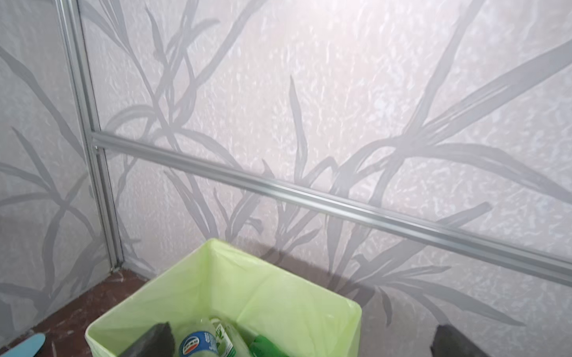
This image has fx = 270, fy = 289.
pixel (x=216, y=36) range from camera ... 53.8 centimetres
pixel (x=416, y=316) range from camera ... 53.8 centimetres
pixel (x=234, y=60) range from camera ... 53.8 centimetres
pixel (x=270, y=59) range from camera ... 50.6 centimetres
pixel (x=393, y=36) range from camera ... 41.1 centimetres
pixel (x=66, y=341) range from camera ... 63.9 centimetres
